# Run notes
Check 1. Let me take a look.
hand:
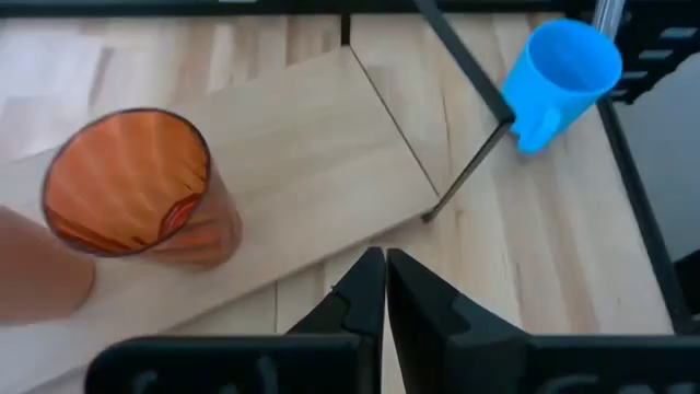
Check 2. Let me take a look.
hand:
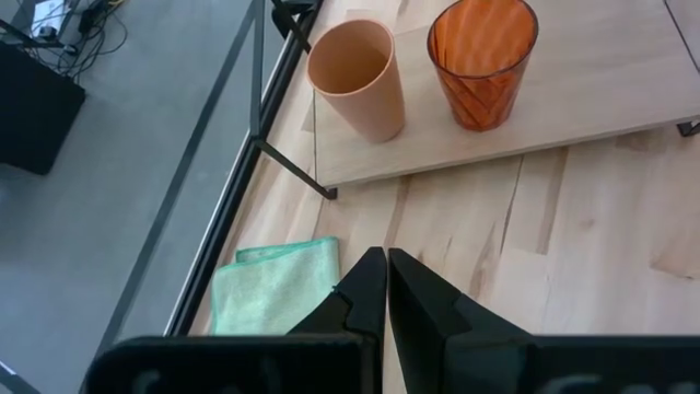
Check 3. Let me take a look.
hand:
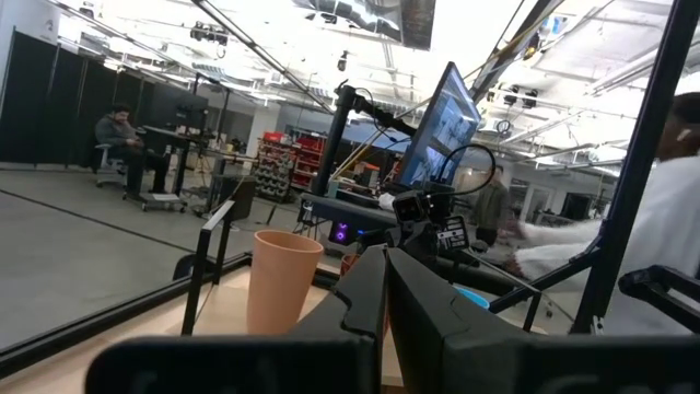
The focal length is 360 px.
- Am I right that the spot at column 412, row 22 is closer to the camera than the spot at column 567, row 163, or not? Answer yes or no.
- yes
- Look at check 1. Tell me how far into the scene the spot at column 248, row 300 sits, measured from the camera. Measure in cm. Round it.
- It's about 32 cm away.
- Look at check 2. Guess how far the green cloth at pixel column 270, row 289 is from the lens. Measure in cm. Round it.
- Looks like 45 cm.
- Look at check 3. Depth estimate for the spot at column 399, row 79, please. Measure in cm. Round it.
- About 454 cm.
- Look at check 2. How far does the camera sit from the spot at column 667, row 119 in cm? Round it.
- I'd estimate 33 cm.
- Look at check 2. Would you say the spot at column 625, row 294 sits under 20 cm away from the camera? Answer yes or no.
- no
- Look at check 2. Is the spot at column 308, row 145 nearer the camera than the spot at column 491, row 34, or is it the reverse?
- The spot at column 491, row 34 sits closer.
